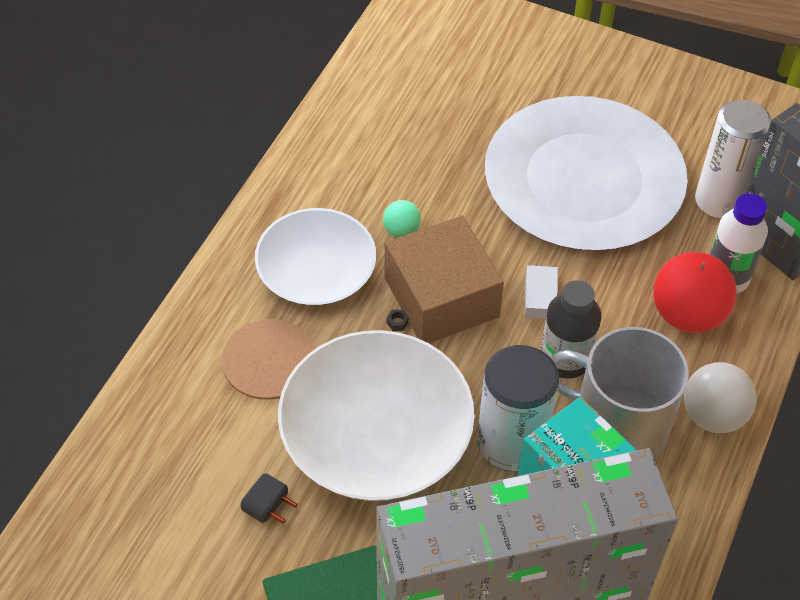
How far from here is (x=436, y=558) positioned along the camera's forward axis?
2.997 feet

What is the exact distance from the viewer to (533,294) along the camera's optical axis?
4.577ft

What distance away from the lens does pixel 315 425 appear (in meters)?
1.311

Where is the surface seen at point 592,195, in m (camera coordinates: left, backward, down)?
(-0.207, -1.489, -0.112)

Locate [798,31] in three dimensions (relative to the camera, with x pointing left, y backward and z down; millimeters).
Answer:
(-654, -2273, -440)

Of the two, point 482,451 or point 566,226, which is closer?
point 482,451

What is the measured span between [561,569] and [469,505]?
81 millimetres

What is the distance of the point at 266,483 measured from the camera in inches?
49.91

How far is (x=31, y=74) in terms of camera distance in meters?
2.834

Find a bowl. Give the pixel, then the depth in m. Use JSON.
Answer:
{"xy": [315, 256], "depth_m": 1.437}

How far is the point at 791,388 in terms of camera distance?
2415mm

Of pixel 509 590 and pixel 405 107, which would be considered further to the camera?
pixel 405 107

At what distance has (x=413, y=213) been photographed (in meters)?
1.432

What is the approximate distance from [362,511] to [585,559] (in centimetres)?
36.2

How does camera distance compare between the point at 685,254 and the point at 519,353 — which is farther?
the point at 685,254

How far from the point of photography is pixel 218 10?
2.948 m

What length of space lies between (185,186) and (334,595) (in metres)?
1.586

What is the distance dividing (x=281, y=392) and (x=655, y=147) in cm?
52.1

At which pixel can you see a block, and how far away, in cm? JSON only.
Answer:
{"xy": [539, 290], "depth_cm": 139.8}
